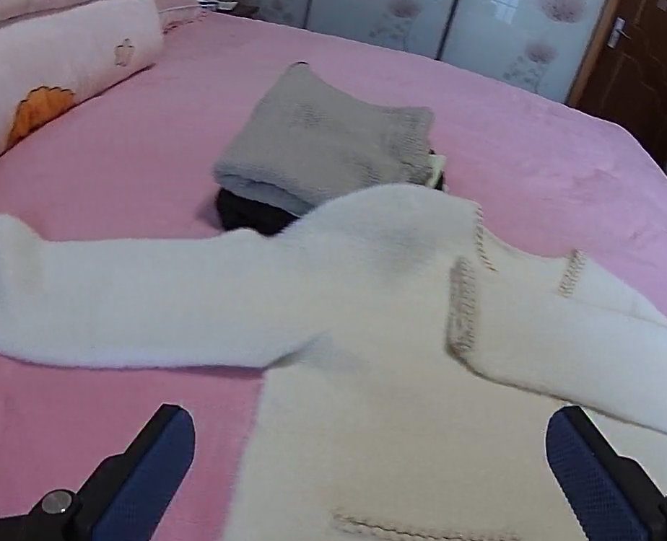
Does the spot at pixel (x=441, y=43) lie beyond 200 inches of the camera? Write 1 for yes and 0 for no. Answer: 0
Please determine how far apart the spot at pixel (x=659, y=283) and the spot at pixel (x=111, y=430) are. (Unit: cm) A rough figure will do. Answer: 80 centimeters
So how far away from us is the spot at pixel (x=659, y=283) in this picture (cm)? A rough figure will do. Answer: 61 centimeters
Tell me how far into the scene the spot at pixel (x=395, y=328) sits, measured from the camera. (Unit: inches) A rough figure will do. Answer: 17 inches
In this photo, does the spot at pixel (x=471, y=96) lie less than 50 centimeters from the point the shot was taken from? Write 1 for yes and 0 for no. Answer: 0
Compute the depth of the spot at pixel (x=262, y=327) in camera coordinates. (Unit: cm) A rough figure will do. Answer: 40 centimeters
